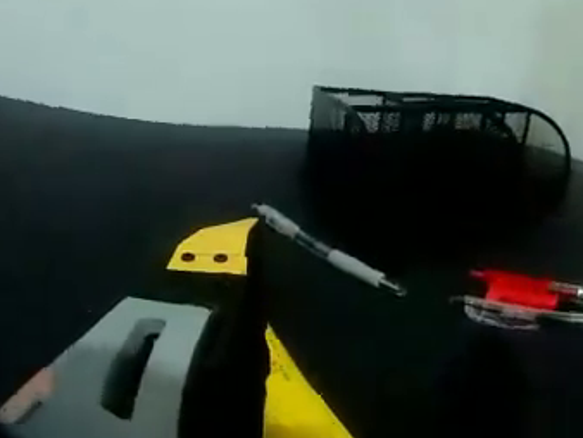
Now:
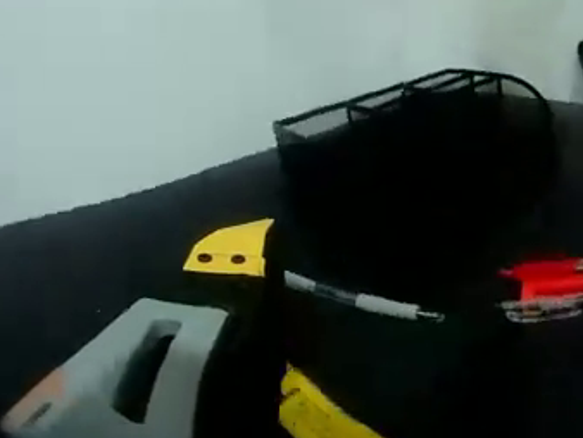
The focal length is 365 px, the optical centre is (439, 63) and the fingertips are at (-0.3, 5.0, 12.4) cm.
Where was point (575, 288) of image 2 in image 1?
[540, 305]
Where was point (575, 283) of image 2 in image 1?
[541, 300]
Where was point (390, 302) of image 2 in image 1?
[360, 264]
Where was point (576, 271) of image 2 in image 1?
[547, 290]
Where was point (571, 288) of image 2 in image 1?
[536, 304]
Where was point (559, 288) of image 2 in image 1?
[525, 300]
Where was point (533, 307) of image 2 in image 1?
[494, 309]
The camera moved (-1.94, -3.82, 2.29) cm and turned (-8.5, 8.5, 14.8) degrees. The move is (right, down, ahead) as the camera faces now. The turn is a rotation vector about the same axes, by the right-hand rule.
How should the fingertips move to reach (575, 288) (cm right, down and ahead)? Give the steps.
Same point in image 1: (540, 305)
Lens distortion: too large to triangulate
Estimated depth ≈ 17.7 cm
Right of the camera ≈ 8.1 cm
Down from the camera ≈ 13.5 cm
Offset = (right, down, depth) - fingertips = (8.1, 13.5, 17.7) - (-0.3, 5.0, 12.4) = (8.4, 8.5, 5.3) cm
Between the fingers? no
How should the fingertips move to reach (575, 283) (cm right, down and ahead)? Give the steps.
Same point in image 1: (541, 300)
Lens distortion: too large to triangulate
Estimated depth ≈ 18.1 cm
Right of the camera ≈ 8.3 cm
Down from the camera ≈ 13.4 cm
Offset = (right, down, depth) - fingertips = (8.3, 13.4, 18.1) - (-0.3, 5.0, 12.4) = (8.6, 8.4, 5.7) cm
Between the fingers? no
